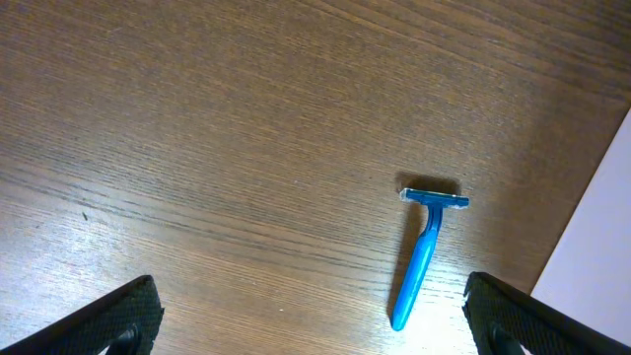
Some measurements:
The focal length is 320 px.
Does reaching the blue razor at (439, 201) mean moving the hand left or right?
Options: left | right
right

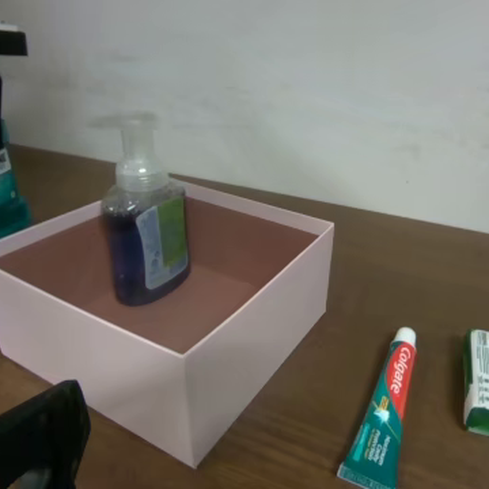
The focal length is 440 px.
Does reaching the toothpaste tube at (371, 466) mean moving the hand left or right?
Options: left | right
right

